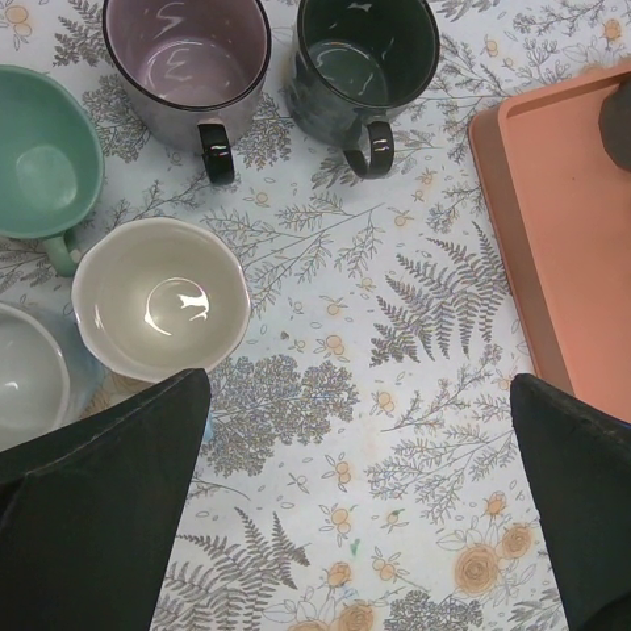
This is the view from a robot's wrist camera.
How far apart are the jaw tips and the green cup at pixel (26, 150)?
30.5 cm from the fingertips.
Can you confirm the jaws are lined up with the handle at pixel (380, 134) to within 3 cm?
No
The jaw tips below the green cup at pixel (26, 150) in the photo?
Yes.
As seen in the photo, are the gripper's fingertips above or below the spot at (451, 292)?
The gripper's fingertips appear below the spot at (451, 292) in the photo.
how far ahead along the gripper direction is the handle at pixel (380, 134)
Something like 21.0 cm.
